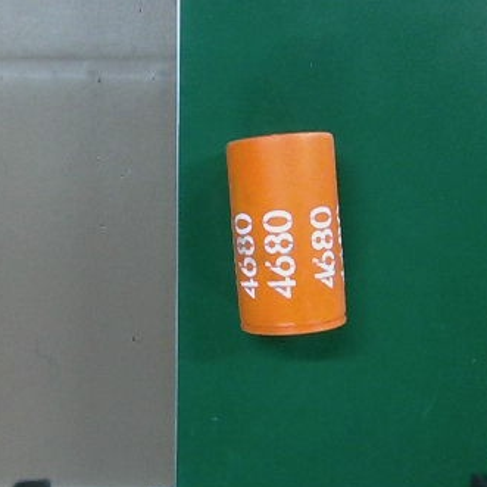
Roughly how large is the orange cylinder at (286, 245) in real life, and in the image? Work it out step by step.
Actual size ~ 8.2 cm
Endpoints: (279, 134), (293, 333)
Apparent size = sqrt((293 - 279)**2 + (333 - 134)**2) = 199 px
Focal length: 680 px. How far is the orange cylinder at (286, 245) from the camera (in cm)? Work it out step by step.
Depth = focal length * actual size / apparent size = 680 * 8.2 / 199 = 28.0 cm
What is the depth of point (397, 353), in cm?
31.3
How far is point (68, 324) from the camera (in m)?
0.392
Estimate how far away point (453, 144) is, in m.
0.305
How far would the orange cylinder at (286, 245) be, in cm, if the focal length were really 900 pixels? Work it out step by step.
Depth = focal length * actual size / apparent size = 900 * 8.2 / 199 = 37.1 cm
